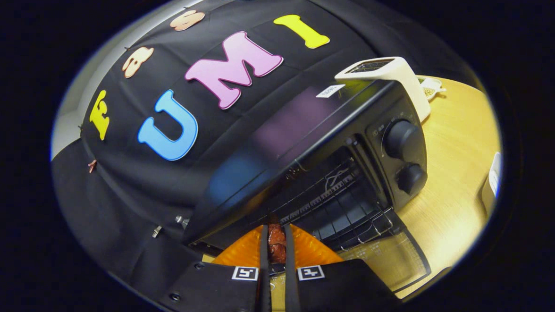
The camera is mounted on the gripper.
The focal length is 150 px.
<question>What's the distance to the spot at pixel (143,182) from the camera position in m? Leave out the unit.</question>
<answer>0.604</answer>
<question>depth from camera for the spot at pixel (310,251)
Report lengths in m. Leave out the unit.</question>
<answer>0.083</answer>
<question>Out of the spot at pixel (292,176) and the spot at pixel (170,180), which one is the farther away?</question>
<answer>spot at pixel (170,180)</answer>
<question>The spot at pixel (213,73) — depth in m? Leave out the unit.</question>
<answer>0.517</answer>
